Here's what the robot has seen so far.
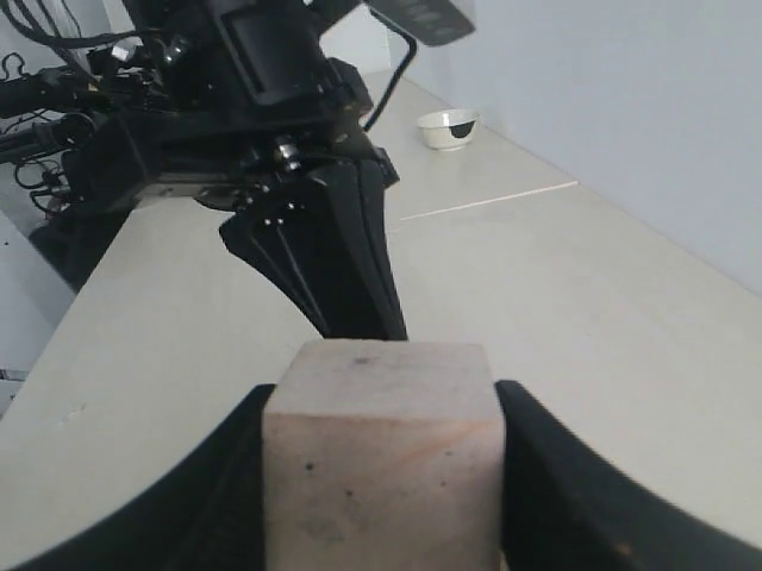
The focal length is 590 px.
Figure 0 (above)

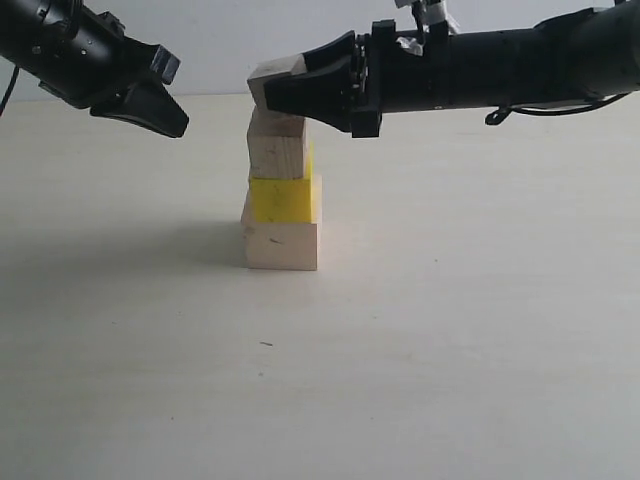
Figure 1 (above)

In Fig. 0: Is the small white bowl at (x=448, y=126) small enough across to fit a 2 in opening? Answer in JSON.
{"estimate": false}

